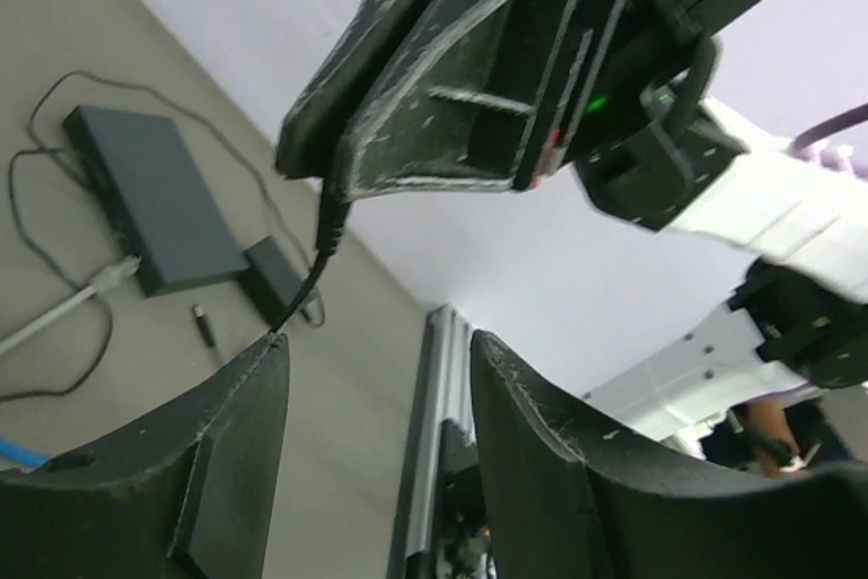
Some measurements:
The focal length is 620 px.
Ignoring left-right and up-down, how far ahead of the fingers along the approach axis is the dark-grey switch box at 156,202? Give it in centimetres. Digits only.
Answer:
27.0
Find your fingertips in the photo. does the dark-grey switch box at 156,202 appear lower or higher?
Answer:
higher
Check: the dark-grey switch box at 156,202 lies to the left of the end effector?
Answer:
yes
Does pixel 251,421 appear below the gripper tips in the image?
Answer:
yes
